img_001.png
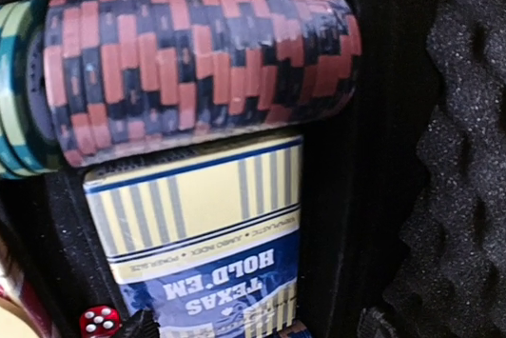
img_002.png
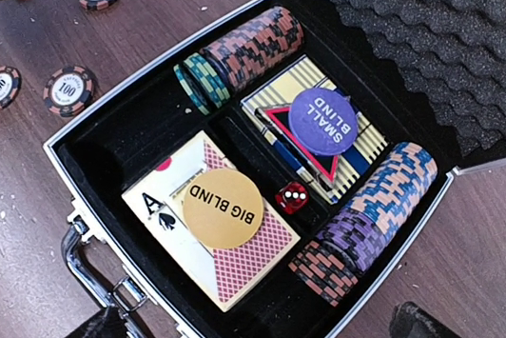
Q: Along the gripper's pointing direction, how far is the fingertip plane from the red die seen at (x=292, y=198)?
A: 11.3 centimeters
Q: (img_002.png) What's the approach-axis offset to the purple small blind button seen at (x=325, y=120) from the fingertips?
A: 13.0 centimeters
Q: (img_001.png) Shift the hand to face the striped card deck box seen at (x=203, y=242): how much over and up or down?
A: 1.7 centimeters left, 2.5 centimeters up
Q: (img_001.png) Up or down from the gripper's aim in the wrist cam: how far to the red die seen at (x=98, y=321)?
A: 1.0 centimeters down
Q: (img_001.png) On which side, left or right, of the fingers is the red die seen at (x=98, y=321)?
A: left
